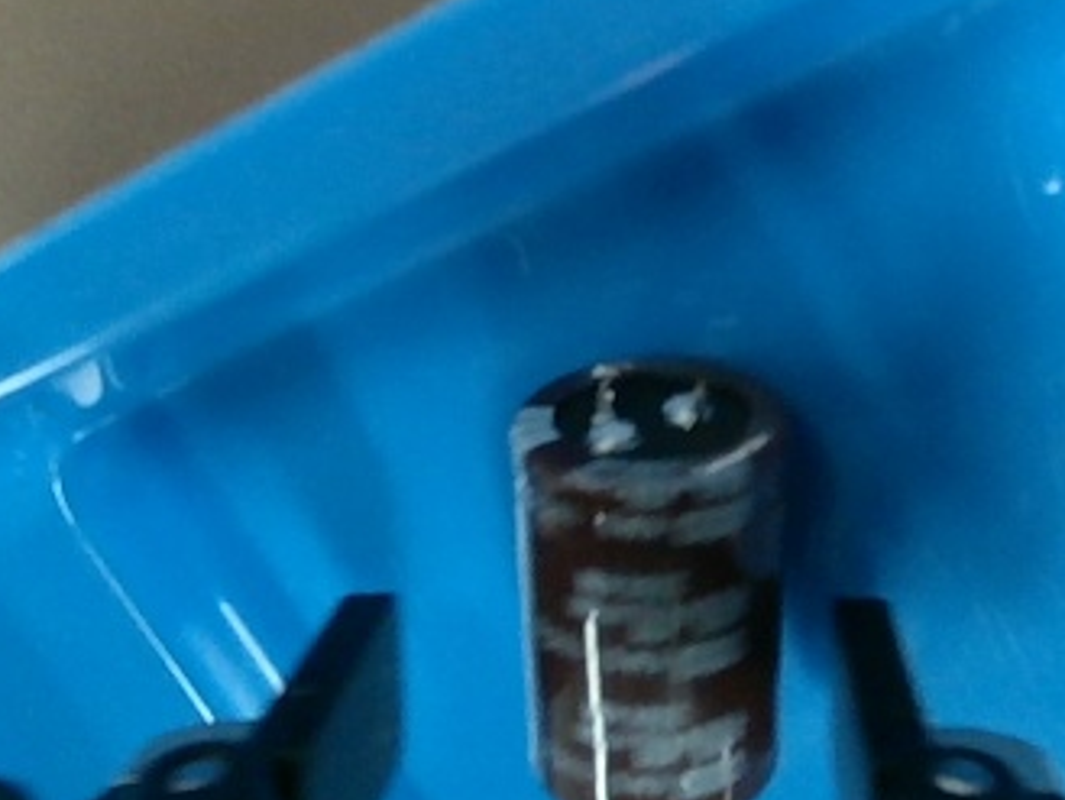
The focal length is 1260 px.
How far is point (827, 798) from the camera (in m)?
0.166
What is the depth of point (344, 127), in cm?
11.1
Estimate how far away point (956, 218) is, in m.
0.136
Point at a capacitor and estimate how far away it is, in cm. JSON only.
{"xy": [652, 591], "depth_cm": 12.9}
